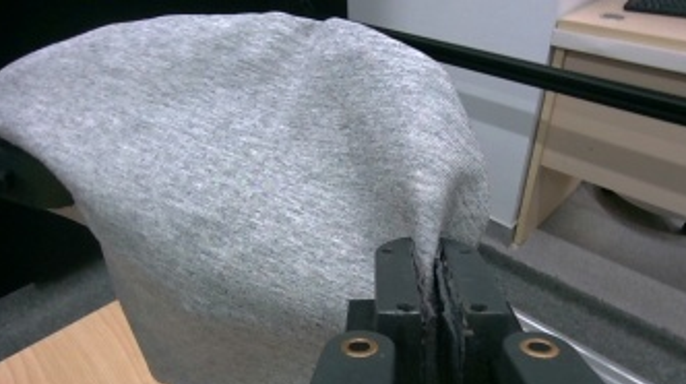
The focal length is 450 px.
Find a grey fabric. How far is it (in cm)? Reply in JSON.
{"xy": [253, 139], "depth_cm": 13.9}
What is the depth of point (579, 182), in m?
1.824
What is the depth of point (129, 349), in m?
0.514
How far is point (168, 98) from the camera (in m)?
0.153
